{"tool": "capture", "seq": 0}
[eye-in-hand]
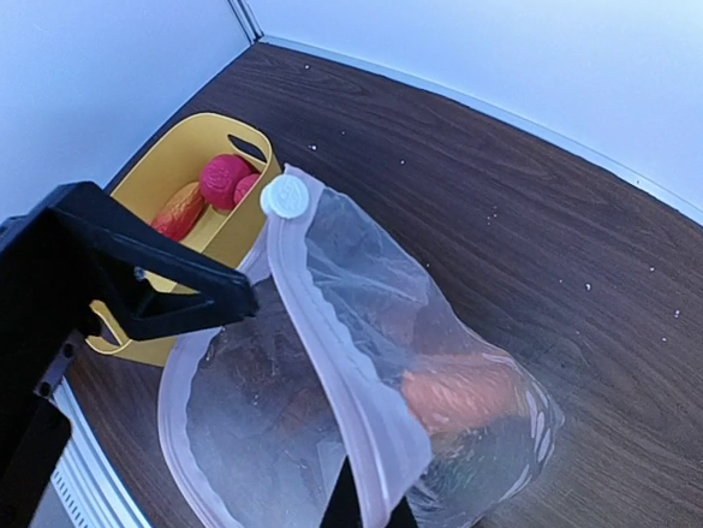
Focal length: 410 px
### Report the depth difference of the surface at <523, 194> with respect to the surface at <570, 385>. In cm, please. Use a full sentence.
The front-to-back separation from the surface at <570, 385> back to the surface at <523, 194> is 10.5 cm.

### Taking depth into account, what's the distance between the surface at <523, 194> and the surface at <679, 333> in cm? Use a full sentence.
The Euclidean distance from the surface at <523, 194> to the surface at <679, 333> measures 24.8 cm.

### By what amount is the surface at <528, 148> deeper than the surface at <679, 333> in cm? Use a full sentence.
The difference in camera distance, the surface at <528, 148> minus the surface at <679, 333>, is 14.8 cm.

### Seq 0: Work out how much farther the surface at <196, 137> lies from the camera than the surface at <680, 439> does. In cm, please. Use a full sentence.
Relative to the camera, the surface at <196, 137> is deeper than the surface at <680, 439> by 24.3 cm.

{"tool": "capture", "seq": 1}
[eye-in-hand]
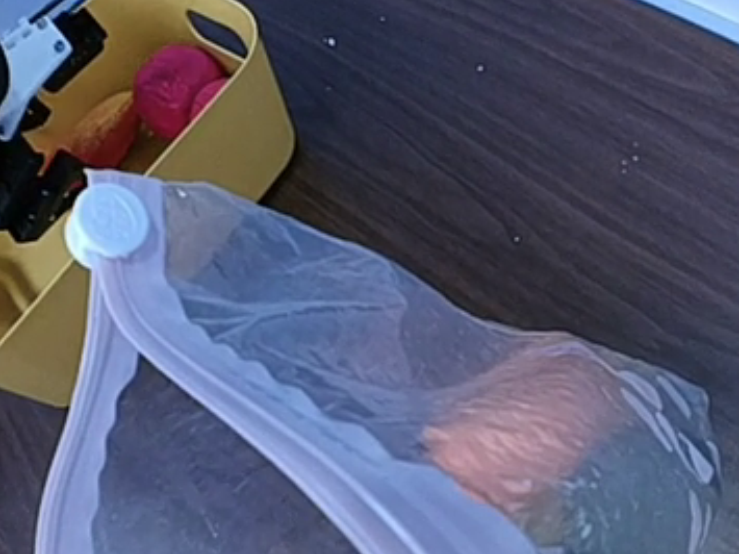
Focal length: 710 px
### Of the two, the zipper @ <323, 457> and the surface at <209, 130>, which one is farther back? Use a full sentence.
Ranking the zipper @ <323, 457> and the surface at <209, 130> by depth, the farther comes out as the surface at <209, 130>.

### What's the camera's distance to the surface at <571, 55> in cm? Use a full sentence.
From the viewpoint of this photo, the surface at <571, 55> is 50.3 cm away.

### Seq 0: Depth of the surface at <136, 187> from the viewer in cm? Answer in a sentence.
The distance from the camera to the surface at <136, 187> comes out to 50.8 cm.

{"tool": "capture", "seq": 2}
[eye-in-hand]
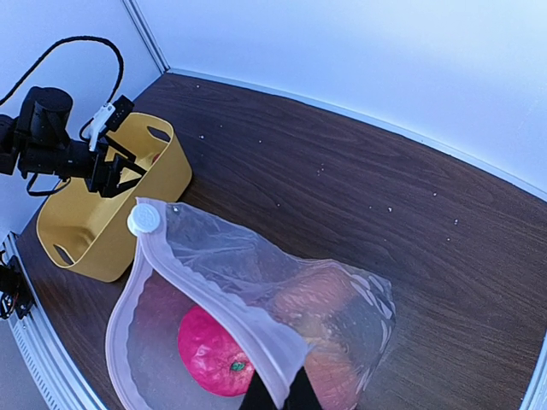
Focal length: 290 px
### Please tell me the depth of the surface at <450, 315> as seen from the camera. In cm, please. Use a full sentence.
The z-distance from the camera to the surface at <450, 315> is 33.4 cm.

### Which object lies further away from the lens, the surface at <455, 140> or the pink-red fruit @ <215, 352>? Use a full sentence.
Ranking the surface at <455, 140> and the pink-red fruit @ <215, 352> by depth, the farther comes out as the surface at <455, 140>.

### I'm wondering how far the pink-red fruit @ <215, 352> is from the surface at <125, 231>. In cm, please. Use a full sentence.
The surface at <125, 231> and the pink-red fruit @ <215, 352> sit about 32.7 cm from each other.

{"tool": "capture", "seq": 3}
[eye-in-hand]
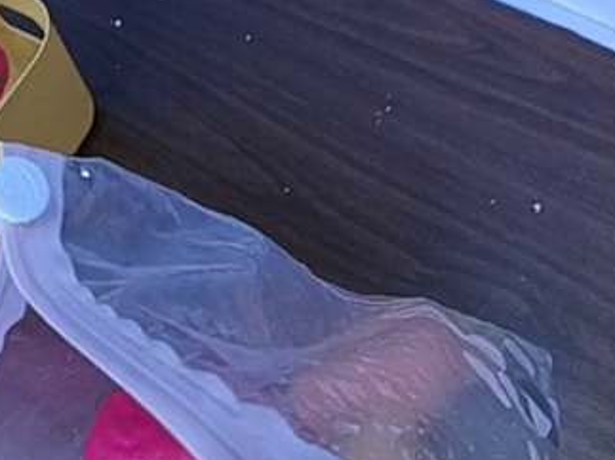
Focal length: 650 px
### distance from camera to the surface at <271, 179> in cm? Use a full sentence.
From the viewpoint of this photo, the surface at <271, 179> is 48.0 cm away.

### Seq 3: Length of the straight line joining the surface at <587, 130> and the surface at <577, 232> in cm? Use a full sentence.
Taking depth into account, the surface at <587, 130> and the surface at <577, 232> are 8.5 cm apart.

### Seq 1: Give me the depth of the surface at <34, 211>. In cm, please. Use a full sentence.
In camera coordinates, the surface at <34, 211> has a depth of 43.5 cm.

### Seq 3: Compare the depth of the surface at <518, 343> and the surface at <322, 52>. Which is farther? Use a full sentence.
For the surface at <518, 343> versus the surface at <322, 52>, the deeper object is the surface at <322, 52>.

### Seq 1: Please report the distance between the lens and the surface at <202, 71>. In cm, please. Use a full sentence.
Along the camera's viewing axis, the surface at <202, 71> is 51.9 cm out.

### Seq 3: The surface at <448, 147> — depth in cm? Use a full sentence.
Looking through the camera, the surface at <448, 147> is about 46.6 cm away.

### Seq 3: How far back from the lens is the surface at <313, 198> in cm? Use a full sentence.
The range from the camera to the surface at <313, 198> is 46.8 cm.

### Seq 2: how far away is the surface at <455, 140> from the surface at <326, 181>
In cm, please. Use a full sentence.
The 3D distance between the surface at <326, 181> and the surface at <455, 140> comes to 26.2 cm.

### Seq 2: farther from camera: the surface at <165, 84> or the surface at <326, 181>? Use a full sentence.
Of the surface at <165, 84> and the surface at <326, 181>, the one sitting further away is the surface at <165, 84>.

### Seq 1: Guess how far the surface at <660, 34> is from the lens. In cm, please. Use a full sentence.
Along the camera's viewing axis, the surface at <660, 34> is 49.0 cm out.

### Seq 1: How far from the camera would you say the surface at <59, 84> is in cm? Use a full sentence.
Relative to the camera, the surface at <59, 84> sits at a depth of 40.7 cm.

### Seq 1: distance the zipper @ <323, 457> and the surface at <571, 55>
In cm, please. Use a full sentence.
In the real scene, the zipper @ <323, 457> and the surface at <571, 55> are separated by 49.5 cm, point to point.

